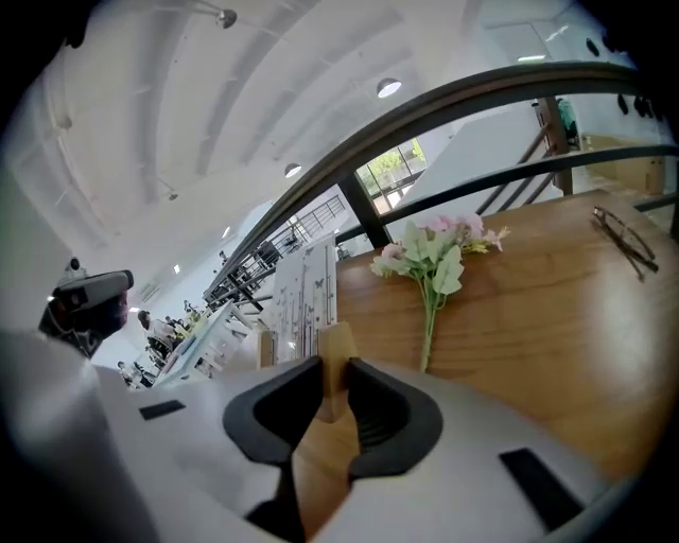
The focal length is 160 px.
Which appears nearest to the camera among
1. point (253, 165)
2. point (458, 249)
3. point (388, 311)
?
point (458, 249)

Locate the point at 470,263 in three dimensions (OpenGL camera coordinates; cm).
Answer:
(19.7, 1.9, -20.2)

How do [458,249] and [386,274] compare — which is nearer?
[458,249]

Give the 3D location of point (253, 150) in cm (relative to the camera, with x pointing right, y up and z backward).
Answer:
(-246.1, 358.7, -353.1)

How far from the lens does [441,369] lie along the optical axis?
5.06 inches

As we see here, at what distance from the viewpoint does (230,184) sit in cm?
374.2

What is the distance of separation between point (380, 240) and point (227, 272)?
1.289 metres

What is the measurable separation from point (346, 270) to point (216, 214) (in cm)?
503.7

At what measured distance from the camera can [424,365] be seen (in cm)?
13.8

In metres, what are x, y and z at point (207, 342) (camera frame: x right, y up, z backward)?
(-0.941, -0.470, -0.902)

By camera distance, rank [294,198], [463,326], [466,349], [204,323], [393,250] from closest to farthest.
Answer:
[466,349] → [463,326] → [393,250] → [294,198] → [204,323]

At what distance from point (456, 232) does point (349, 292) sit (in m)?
0.232

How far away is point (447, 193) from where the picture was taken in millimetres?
326

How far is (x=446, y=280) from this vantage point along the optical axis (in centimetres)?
17.0

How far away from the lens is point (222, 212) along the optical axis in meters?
3.776

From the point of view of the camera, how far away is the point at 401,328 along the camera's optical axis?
7.78 inches

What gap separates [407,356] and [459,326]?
6.8cm

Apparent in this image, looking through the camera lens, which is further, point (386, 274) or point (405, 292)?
point (386, 274)

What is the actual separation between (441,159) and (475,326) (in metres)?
1.822

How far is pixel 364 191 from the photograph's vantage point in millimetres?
415

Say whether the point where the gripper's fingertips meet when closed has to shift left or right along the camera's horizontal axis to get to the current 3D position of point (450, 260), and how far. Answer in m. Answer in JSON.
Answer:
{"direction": "right", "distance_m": 0.147}

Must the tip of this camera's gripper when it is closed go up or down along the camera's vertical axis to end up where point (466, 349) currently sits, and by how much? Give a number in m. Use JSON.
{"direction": "down", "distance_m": 0.020}

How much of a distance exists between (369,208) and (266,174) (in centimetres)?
559.9

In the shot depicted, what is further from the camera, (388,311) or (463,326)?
(388,311)

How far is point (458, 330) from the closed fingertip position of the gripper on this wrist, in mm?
144

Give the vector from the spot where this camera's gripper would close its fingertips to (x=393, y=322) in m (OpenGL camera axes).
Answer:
(0.081, -0.012, -0.106)

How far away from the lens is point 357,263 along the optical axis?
17.36 inches
